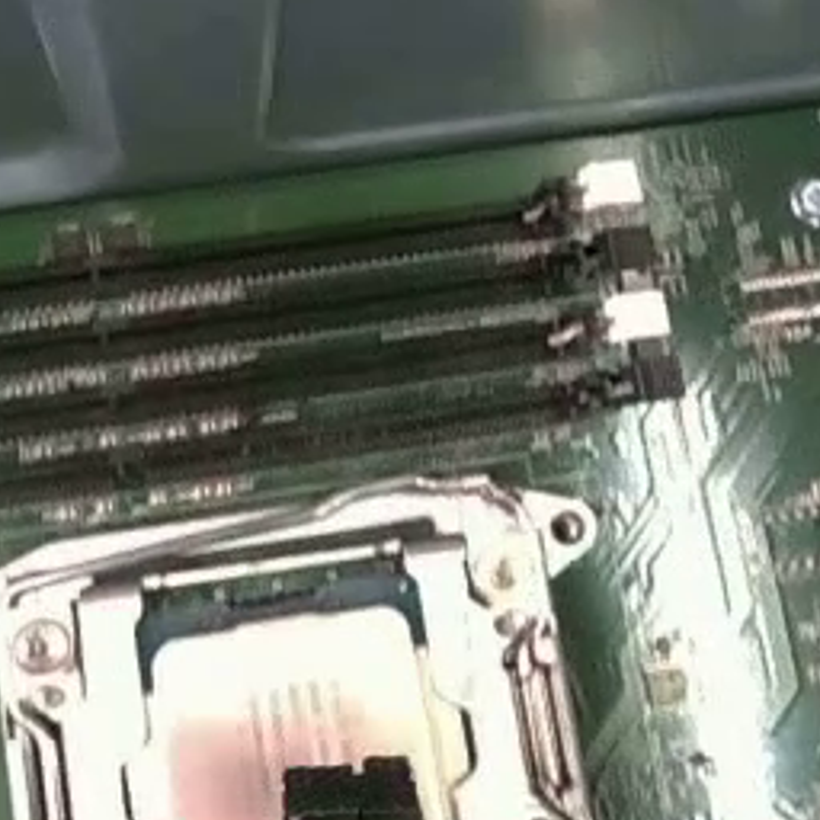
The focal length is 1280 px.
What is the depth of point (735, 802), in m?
0.192
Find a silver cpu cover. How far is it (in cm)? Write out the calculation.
Position in the image: (177, 664)
Opposite edges: (15, 798), (564, 701)
Size in the image = √((564 − 15)² + (798 − 701)²) = 558 px
Real size ≈ 8.1 cm
Distance from the camera = focal length × real size / size in the image = 1280 × 8.1 / 558 = 18.6 cm
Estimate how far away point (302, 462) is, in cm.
19.7
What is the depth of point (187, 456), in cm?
19.5
